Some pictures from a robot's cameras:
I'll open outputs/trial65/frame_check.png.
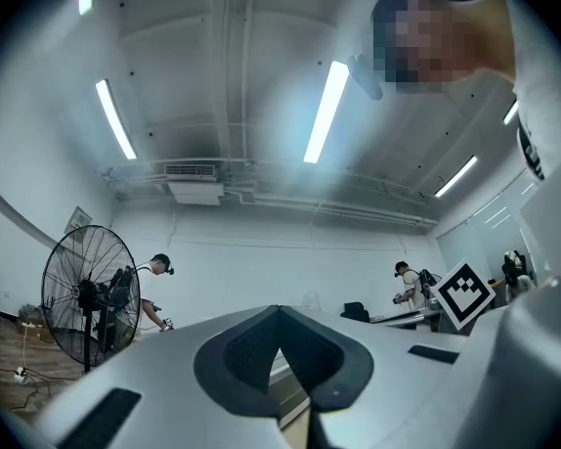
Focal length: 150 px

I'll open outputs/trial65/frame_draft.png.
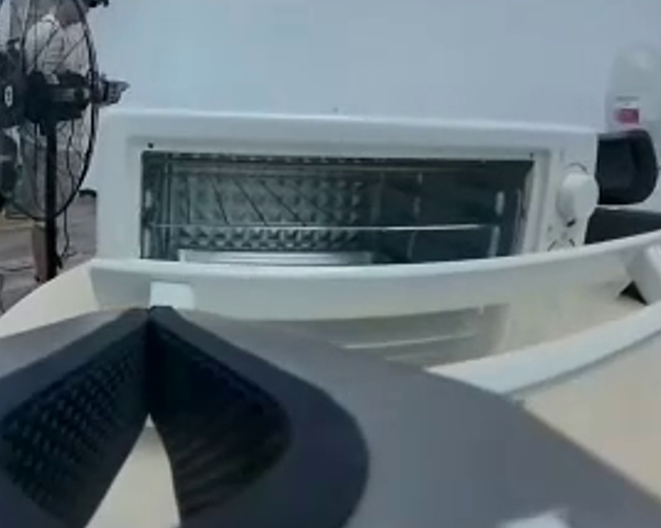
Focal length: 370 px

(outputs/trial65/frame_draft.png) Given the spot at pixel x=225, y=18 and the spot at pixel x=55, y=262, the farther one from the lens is the spot at pixel x=225, y=18.
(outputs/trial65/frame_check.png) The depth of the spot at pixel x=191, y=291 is 2.0 m.
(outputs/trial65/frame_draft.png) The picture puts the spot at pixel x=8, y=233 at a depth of 2.2 m.
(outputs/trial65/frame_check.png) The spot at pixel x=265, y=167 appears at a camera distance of 2.7 m.
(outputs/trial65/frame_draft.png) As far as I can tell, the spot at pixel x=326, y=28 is 2.0 m from the camera.
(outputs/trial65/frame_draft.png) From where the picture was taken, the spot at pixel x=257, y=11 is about 2.1 m away.
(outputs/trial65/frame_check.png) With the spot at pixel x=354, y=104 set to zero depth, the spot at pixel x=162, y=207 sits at 0.8 m.
